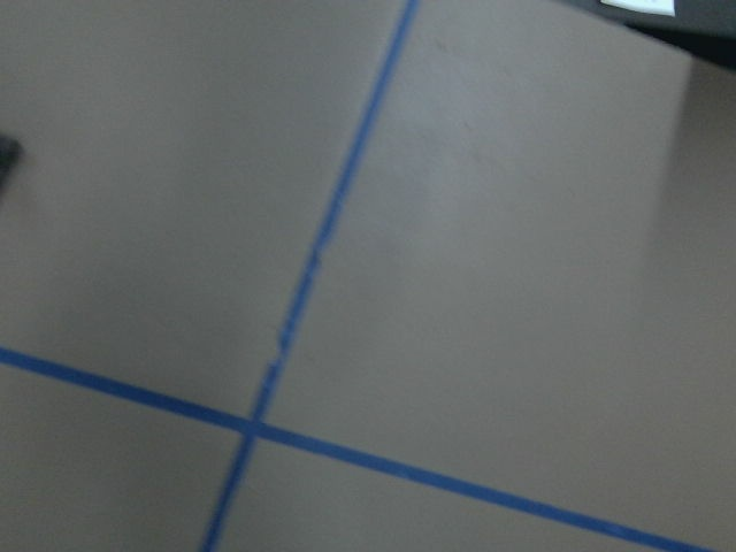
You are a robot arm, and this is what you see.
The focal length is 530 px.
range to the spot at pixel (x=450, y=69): 16.6 inches
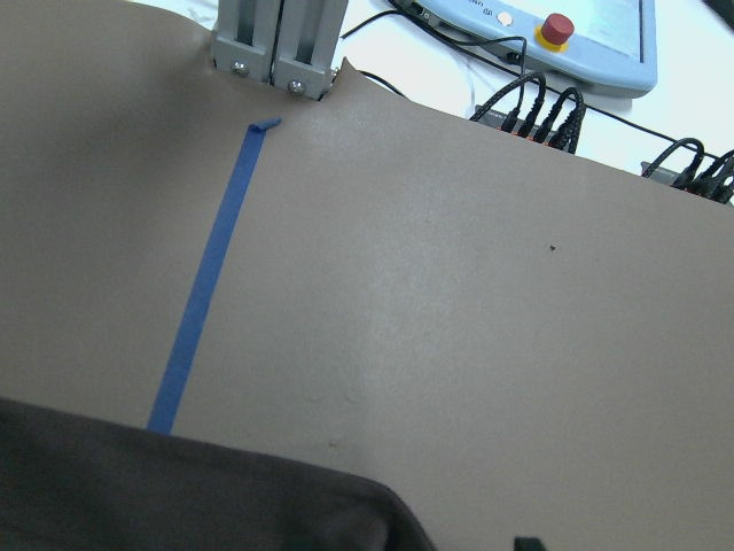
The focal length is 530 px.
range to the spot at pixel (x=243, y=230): 10.6 inches
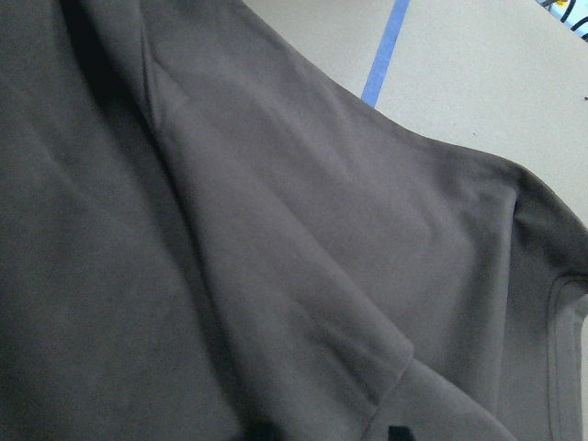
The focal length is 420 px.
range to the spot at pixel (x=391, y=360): 6.8 inches
